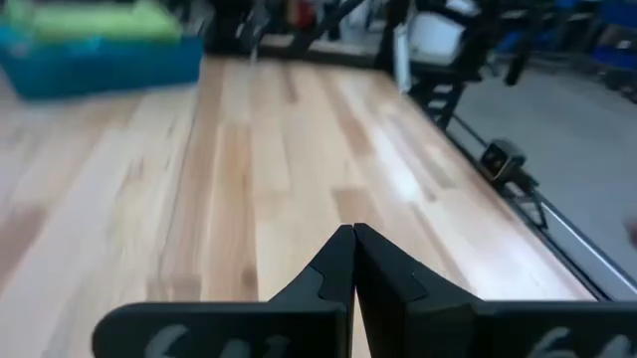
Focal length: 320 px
The picture puts the surface at (52, 33) at a depth of 39 centimetres.
Relative to the camera, the surface at (565, 72) sits at a depth of 453 centimetres.
The estimated depth of the surface at (327, 84) from the camera is 64 centimetres.
From the surface at (432, 107) to the surface at (34, 198) it is 83 centimetres.
Between the surface at (432, 107) and the surface at (34, 198), the one lying at greater depth is the surface at (432, 107).
